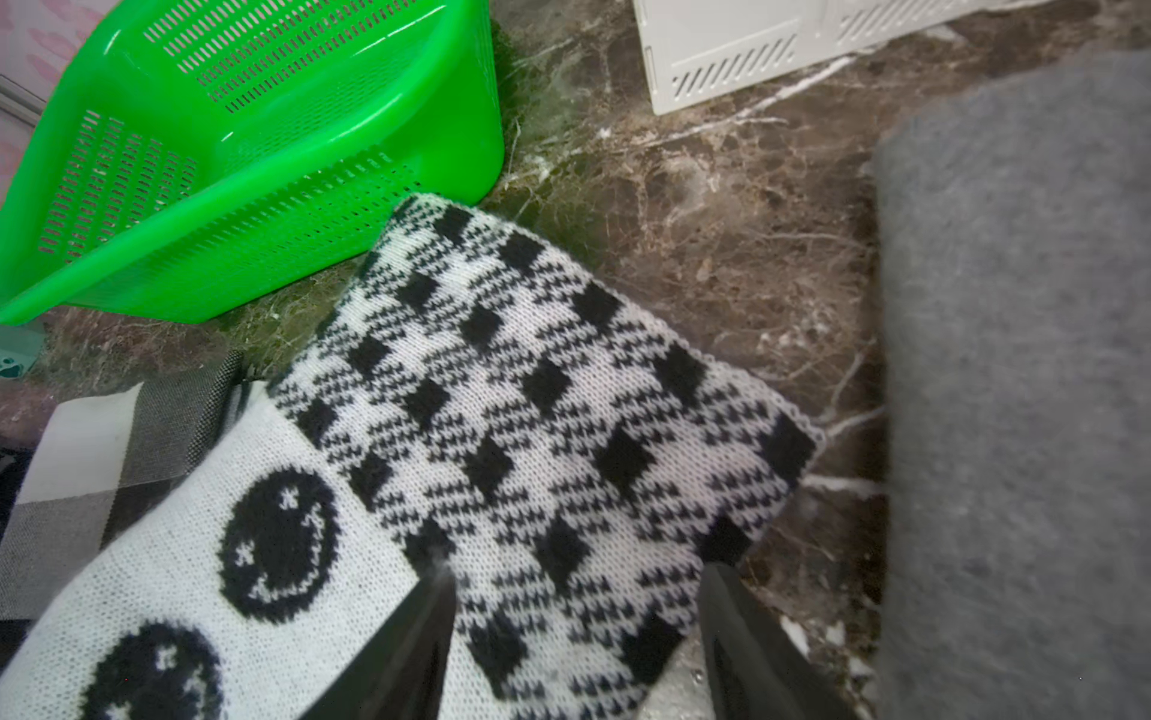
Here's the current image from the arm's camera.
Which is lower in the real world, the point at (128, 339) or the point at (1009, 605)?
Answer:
point at (128, 339)
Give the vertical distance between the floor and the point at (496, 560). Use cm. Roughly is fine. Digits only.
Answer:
4
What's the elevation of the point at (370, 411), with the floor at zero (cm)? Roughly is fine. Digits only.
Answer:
5
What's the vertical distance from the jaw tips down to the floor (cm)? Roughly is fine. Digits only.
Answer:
9
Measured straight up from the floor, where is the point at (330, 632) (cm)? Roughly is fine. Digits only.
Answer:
4
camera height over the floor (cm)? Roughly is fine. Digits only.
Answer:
19
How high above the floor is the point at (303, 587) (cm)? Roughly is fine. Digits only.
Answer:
5
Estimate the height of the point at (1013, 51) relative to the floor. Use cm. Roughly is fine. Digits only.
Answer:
0
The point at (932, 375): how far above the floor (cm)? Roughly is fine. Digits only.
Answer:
3
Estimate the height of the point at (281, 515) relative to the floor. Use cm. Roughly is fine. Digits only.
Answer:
5
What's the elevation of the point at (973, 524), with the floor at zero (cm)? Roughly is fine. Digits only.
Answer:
4
